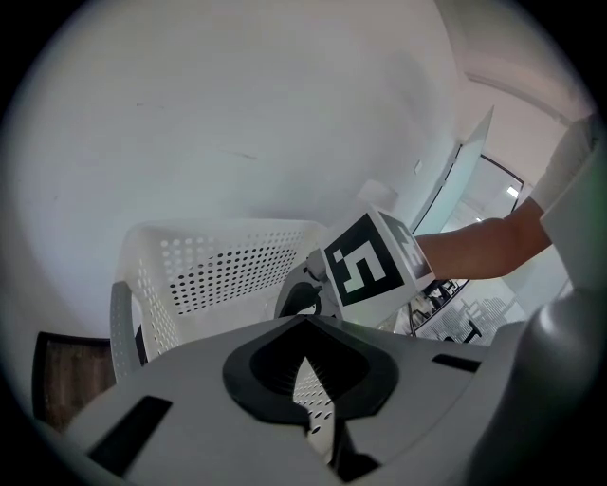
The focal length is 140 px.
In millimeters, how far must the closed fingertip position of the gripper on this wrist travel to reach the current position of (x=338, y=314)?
42

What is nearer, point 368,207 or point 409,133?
point 368,207

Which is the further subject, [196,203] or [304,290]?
[196,203]

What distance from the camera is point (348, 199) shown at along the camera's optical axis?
63.5cm

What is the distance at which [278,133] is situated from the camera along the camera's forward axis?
1.062 ft

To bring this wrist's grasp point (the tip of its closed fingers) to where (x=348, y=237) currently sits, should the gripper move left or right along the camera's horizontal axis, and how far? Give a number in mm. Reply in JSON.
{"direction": "right", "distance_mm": 24}

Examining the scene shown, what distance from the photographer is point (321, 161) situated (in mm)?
445

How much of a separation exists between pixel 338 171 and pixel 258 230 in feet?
1.379

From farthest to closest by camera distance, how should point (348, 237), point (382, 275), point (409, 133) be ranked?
point (409, 133) > point (348, 237) > point (382, 275)

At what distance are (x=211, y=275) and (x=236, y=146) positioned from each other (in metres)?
0.305

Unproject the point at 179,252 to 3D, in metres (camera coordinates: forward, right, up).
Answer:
(0.161, -0.172, -0.013)

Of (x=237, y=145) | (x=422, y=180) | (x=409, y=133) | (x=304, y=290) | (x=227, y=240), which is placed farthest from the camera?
(x=422, y=180)

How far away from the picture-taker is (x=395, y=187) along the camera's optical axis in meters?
0.786

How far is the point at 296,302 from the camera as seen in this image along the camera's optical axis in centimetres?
19.2

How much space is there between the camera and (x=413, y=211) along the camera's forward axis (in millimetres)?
1168

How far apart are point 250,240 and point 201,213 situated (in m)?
0.230

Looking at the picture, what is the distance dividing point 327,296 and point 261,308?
10.11 inches

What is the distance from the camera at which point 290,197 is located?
0.476 metres

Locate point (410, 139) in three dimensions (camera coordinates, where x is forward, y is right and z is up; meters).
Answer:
(0.582, 0.594, 0.583)

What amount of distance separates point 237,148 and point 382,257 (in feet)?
1.283

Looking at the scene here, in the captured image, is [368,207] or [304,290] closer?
[368,207]

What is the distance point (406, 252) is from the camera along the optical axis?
77 mm

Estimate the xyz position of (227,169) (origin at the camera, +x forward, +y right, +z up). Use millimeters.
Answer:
(317, -196, 190)

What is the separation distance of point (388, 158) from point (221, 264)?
82.1 centimetres

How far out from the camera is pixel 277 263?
1.131 feet

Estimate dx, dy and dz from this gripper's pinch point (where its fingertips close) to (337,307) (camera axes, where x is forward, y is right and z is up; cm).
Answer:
(2.8, 2.6, -1.2)

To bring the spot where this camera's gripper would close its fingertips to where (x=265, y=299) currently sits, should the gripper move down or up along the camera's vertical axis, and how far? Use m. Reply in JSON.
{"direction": "down", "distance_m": 0.098}
